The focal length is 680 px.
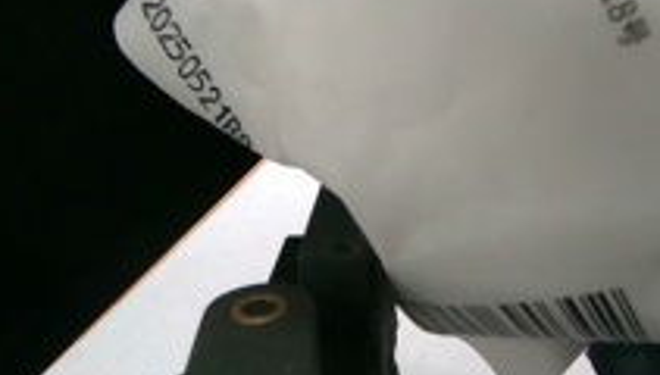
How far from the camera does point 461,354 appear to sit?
0.771ft

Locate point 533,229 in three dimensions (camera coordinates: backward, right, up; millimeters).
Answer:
(-67, 21, -4)

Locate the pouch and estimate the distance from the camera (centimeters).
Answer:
(642, 67), 5.8 centimeters

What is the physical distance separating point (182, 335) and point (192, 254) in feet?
0.238

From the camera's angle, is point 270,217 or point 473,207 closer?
point 473,207

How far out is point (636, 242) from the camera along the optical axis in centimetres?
6.2

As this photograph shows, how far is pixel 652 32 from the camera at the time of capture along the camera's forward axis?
0.185ft

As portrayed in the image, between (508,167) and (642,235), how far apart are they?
0.015 meters

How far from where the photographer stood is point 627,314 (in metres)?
0.066

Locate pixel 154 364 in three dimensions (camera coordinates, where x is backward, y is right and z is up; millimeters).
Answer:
(-344, -82, -84)

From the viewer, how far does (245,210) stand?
41.9 cm

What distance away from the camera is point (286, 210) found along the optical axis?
390 mm

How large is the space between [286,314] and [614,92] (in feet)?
0.135

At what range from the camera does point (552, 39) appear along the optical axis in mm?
61

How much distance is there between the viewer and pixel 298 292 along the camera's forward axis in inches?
3.11
